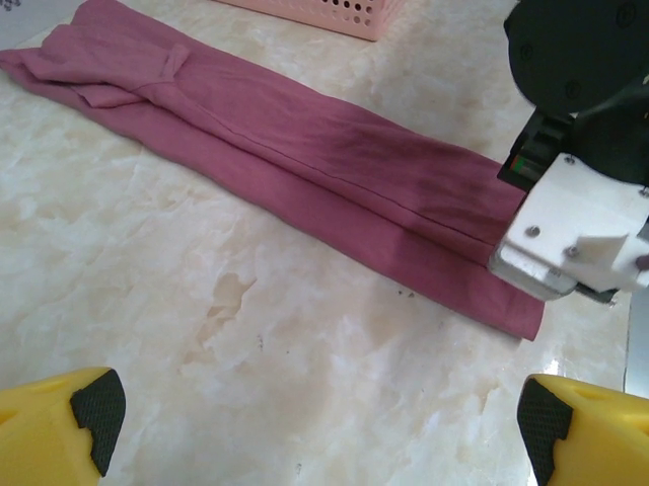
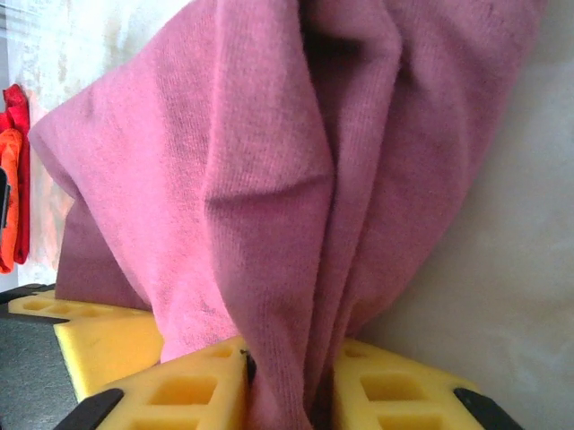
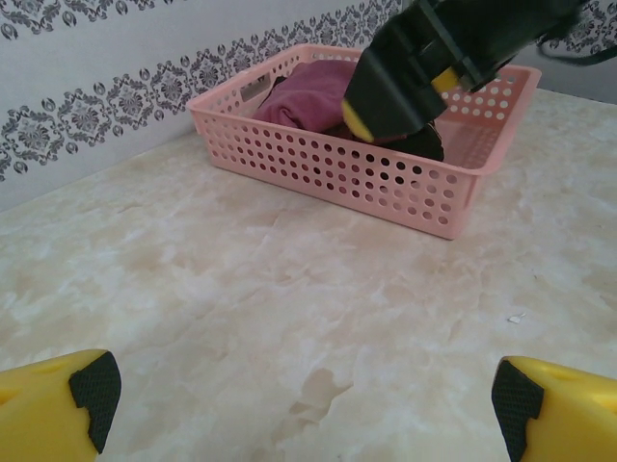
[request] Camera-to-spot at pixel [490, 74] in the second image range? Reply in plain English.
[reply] The depth is 0.062 m.
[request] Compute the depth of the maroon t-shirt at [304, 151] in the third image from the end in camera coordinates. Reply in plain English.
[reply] 0.374 m or so.
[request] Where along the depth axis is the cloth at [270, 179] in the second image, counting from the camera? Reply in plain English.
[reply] 0.057 m.
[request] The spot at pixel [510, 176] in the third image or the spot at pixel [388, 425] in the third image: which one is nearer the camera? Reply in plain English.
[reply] The spot at pixel [388, 425] in the third image is closer to the camera.
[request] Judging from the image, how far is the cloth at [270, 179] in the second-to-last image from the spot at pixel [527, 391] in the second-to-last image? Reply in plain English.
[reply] I'd say 0.067 m.
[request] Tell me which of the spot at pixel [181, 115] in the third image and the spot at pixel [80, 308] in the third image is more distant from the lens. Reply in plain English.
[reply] Farther: the spot at pixel [181, 115] in the third image
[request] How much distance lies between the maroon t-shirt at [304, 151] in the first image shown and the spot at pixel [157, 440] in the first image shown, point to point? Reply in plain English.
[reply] That's roughly 0.260 m.
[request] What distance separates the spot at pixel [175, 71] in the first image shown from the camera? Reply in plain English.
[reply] Approximately 0.425 m.
